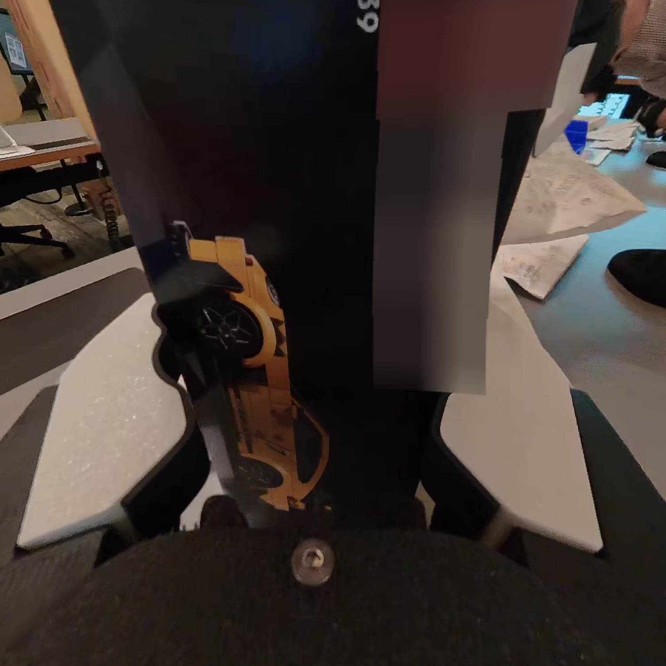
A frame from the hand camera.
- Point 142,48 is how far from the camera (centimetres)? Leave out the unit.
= 5.9
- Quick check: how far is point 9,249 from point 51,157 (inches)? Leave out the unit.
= 50.3
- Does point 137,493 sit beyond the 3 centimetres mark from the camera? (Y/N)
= Y.
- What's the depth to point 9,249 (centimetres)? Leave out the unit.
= 204.2
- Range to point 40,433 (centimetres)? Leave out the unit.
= 6.9
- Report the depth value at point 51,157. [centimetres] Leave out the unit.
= 119.7
